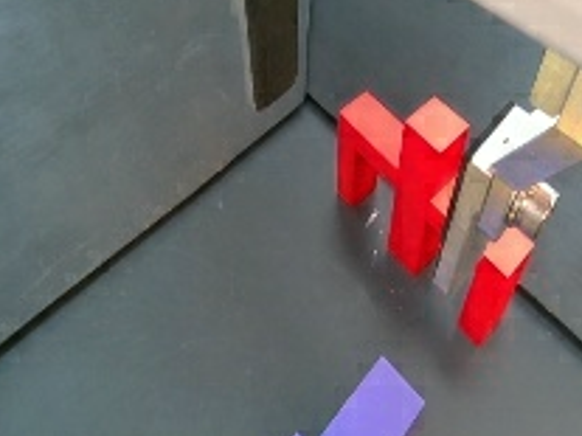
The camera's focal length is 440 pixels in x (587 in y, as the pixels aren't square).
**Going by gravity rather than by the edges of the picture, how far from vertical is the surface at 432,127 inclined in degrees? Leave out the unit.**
88

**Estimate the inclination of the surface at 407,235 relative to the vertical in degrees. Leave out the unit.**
1

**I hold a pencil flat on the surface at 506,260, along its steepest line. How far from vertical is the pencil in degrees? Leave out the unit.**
89

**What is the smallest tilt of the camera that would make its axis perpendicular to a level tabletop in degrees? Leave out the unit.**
42

